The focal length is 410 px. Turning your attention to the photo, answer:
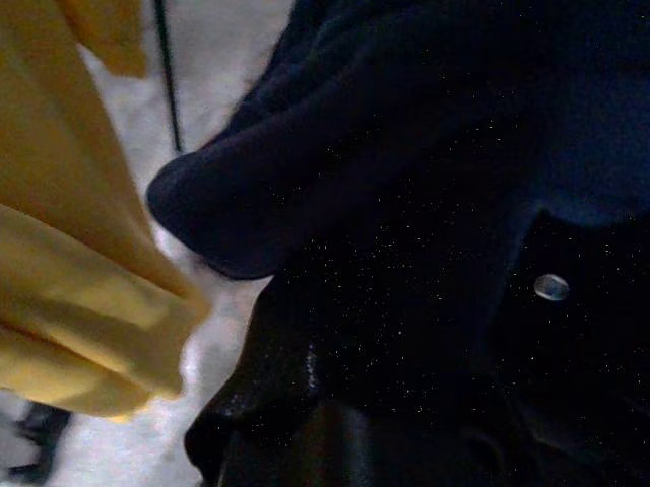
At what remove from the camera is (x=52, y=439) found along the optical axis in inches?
26.08

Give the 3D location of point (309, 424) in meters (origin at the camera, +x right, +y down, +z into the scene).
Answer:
(-0.002, 0.025, 0.056)

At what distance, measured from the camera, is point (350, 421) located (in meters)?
0.05

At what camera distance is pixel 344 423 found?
2.12 inches

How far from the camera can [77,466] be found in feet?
2.14

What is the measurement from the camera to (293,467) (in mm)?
55

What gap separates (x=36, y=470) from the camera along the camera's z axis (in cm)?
64.5

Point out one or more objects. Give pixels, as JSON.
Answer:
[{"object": "small metal snap", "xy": [551, 287]}]

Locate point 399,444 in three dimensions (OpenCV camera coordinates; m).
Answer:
(0.010, 0.027, 0.054)

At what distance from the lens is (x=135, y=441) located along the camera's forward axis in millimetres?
653

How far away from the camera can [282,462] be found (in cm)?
5.8
